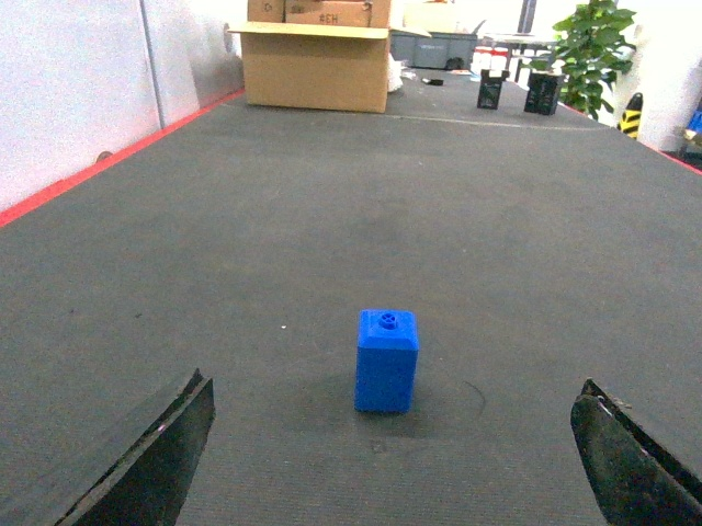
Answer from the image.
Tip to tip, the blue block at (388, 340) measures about 8.2 cm.
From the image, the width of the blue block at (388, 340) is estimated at 4.3 cm.
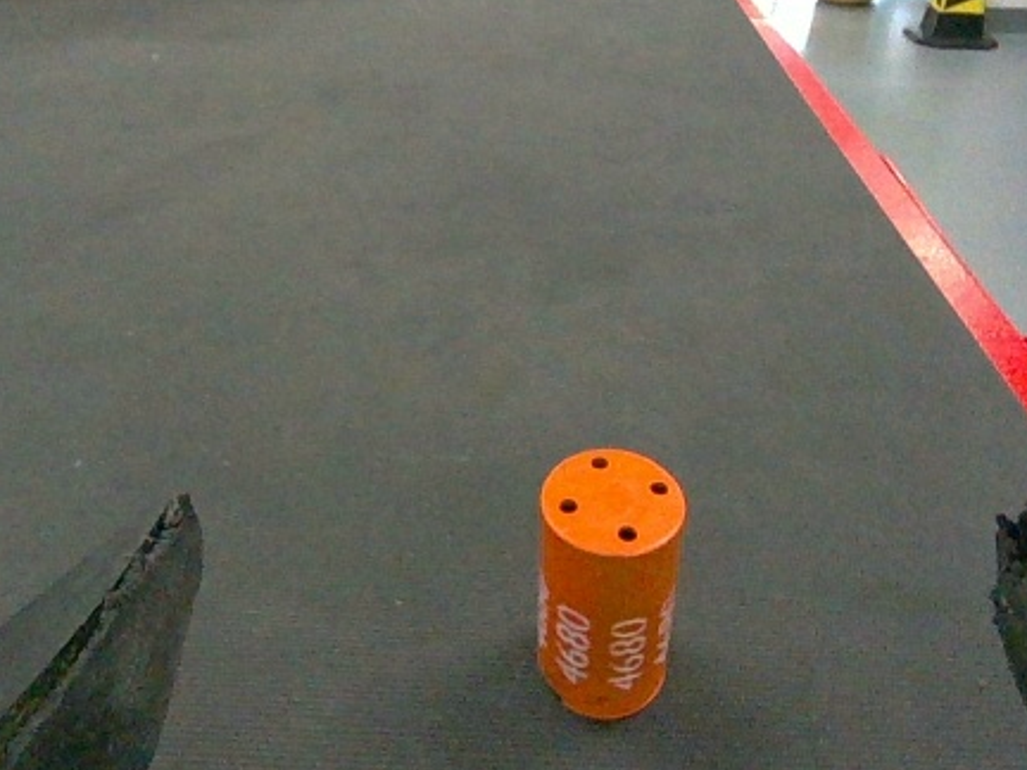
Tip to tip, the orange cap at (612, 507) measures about 8.6 cm.
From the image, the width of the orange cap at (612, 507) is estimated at 4.0 cm.
